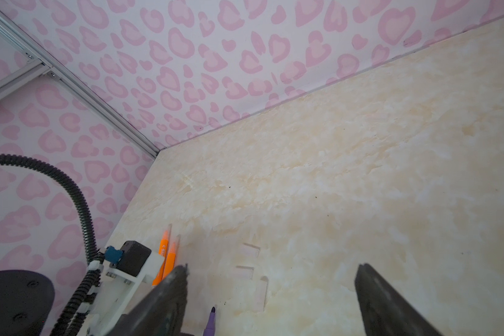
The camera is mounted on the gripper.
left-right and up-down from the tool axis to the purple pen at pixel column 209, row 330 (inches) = 4 to the left; 10 down
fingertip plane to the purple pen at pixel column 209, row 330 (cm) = 10
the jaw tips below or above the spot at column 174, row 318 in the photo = above
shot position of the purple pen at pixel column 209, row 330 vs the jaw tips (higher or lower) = lower
